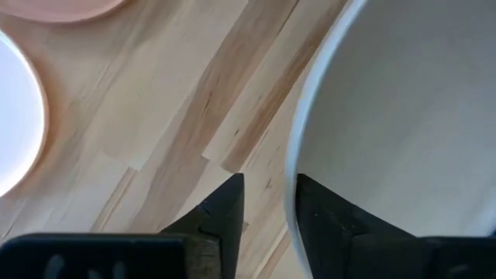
> How far past the fingertips, in the pointing direction, is the white plate @ 23,105, in centimetres?
about 13.2 cm
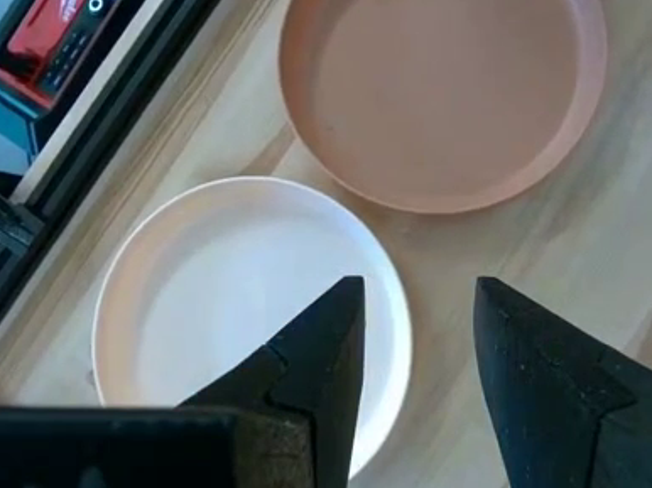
> How far past the fingertips, in the pointing direction, is the white plate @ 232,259, in centimetres?
about 20.6 cm
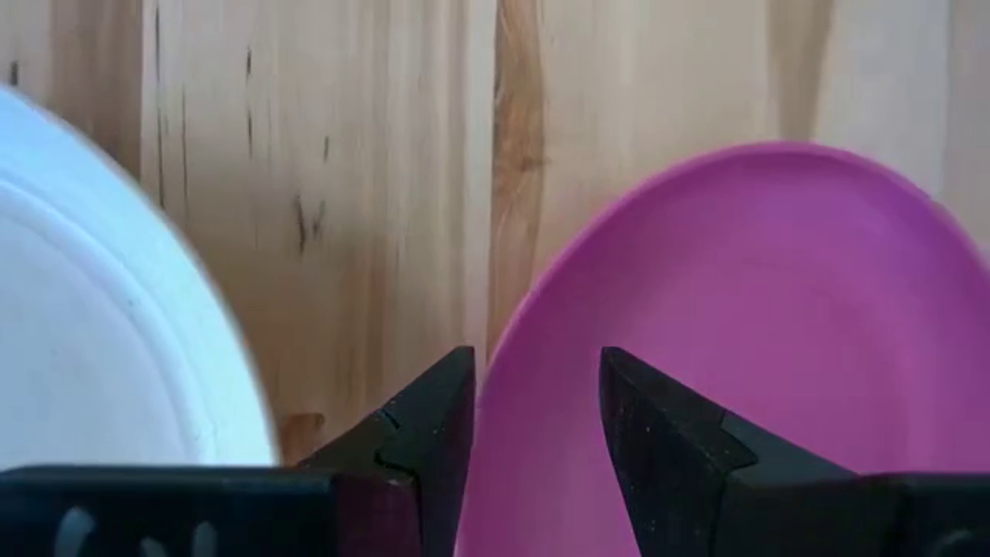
> How far past the fingertips, in the pointing direction, is the white plate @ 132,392, in centimetres?
about 0.7 cm
